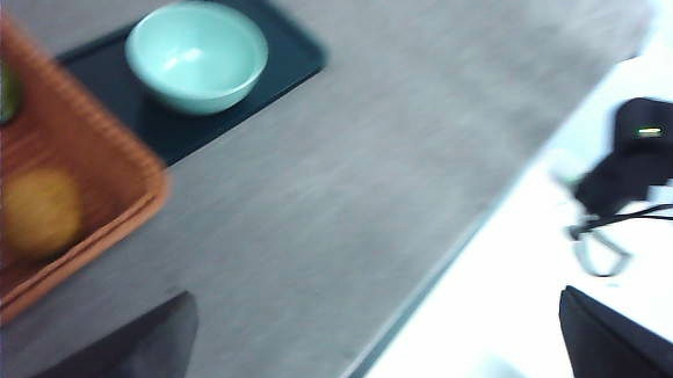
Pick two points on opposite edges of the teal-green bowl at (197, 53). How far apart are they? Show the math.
True span ≈ 12.5 cm
Opposite edges: (155, 10), (242, 98)
Span in pixels = sqrt((242 - 155)^2 + (98 - 10)^2) = 124 px
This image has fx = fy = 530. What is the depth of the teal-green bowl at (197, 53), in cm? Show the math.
Distance from the camera = focal length * true span / span in pixels = 530 * 12.5 / 124 = 53.4 cm
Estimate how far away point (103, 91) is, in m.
0.527
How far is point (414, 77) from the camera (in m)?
0.667
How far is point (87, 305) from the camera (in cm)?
41.4
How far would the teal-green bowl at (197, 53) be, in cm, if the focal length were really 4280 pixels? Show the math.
Distance from the camera = focal length * true span / span in pixels = 4280 * 12.5 / 124 = 431.5 cm
